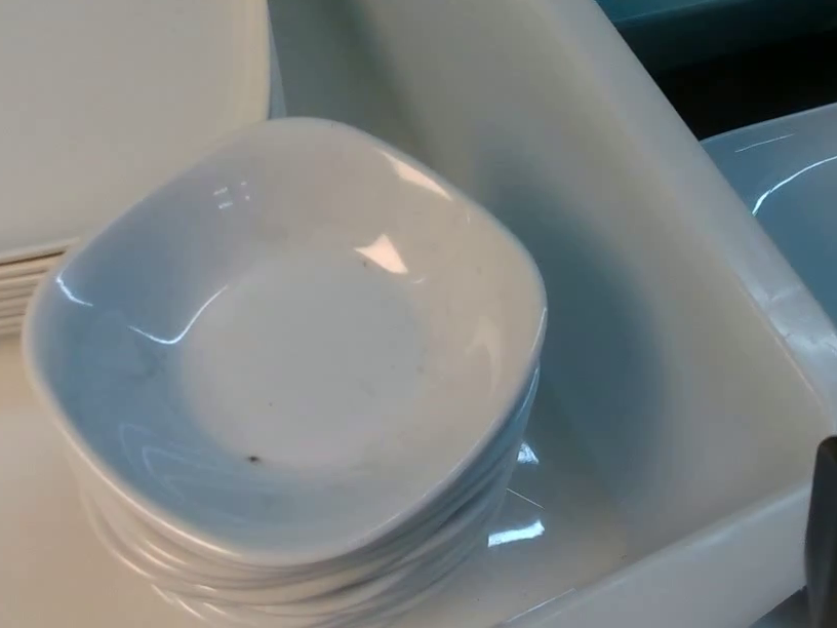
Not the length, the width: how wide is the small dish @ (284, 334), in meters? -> About 0.121 m, judging by the image.
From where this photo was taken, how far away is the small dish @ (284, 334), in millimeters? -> Somewhere near 269 mm.
